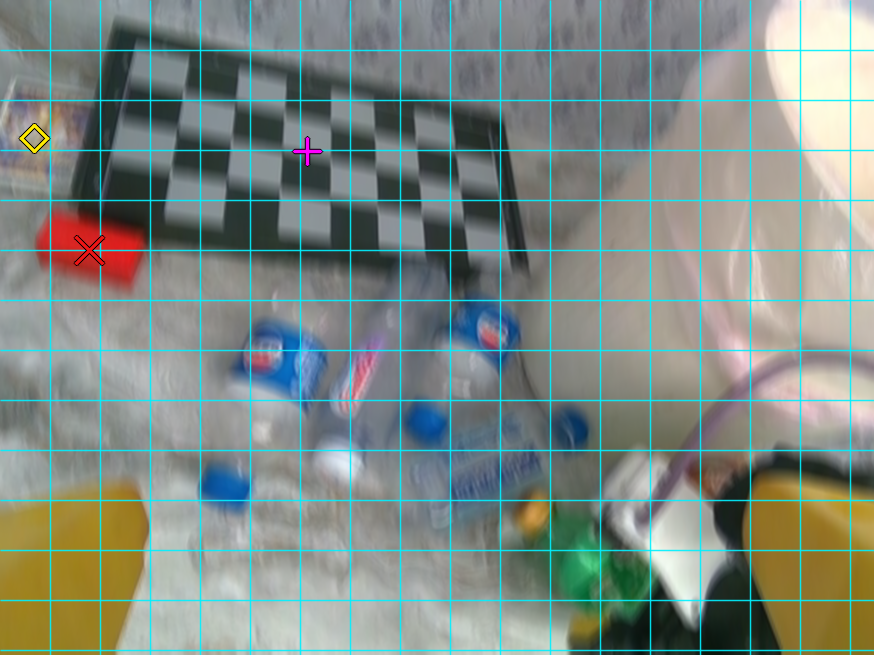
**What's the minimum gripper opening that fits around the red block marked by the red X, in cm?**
I'd say 3.8 cm.

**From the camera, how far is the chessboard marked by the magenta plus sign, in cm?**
Around 49.4 cm.

